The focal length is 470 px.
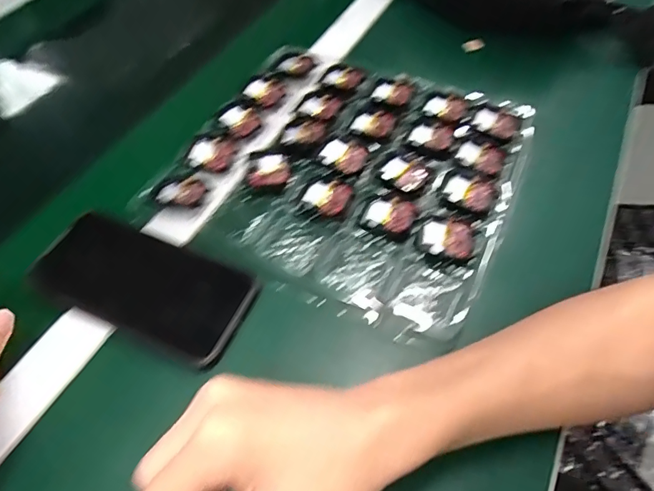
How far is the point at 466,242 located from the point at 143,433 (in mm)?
267

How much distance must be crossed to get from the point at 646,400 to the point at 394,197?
0.217 m

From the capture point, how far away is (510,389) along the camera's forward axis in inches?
9.94

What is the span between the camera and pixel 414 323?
31.8 centimetres

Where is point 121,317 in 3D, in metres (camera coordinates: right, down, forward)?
(-0.144, 0.050, 0.327)

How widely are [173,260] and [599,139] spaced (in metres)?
0.554

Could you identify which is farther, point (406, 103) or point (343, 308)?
point (406, 103)

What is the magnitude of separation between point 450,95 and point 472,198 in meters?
0.118

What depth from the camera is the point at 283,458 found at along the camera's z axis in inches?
8.49

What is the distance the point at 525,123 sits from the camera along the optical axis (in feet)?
1.455

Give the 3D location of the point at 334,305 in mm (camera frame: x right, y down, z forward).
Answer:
(5, 43, 337)

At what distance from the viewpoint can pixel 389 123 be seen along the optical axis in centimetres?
43.7

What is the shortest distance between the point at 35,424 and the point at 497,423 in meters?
0.278

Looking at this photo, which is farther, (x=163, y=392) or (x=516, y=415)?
(x=163, y=392)

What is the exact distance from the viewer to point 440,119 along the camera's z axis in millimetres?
431

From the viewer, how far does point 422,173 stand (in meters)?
0.403

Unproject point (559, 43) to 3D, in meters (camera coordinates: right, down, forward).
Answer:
(0.279, -0.243, 0.561)

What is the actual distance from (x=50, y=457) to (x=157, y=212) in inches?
7.23

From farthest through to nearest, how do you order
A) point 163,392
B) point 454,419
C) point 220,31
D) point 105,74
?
point 220,31, point 105,74, point 163,392, point 454,419

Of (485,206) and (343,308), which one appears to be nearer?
(343,308)

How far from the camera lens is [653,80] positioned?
511mm

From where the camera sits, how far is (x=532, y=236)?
84.4 cm

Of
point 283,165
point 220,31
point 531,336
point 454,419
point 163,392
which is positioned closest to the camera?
point 454,419
